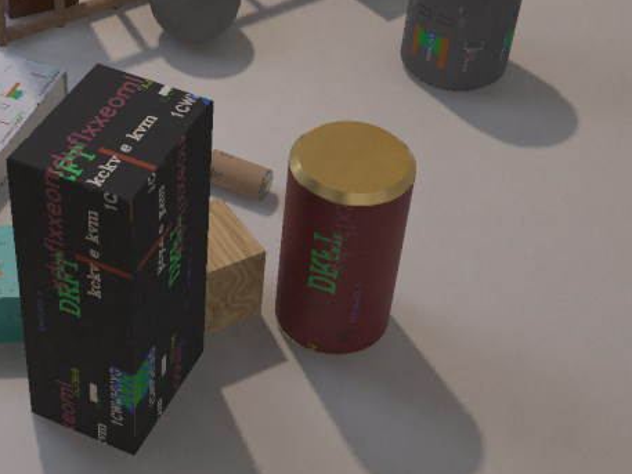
Estimate how far from the lens the can at x=342, y=235 is. (in centimetres) No need to be exact. Tell me briefly.

The camera depth at the can at x=342, y=235 is 67 centimetres.

Who's closer to the camera, the point at x=118, y=330 or the point at x=202, y=39? Answer in a sentence.

Of the point at x=118, y=330 and the point at x=202, y=39, the lower depth value goes to the point at x=118, y=330.

Order the point at x=292, y=60 and the point at x=44, y=335 by distance to the camera: which is closest? Answer in a sentence.

From the camera's viewpoint, the closer of the point at x=292, y=60 and the point at x=44, y=335 is the point at x=44, y=335.

In this picture, how far from the camera is the point at x=32, y=87 in centimetres? No need to be exact. Answer in a sentence.

By my estimate, the point at x=32, y=87 is 85 centimetres from the camera.

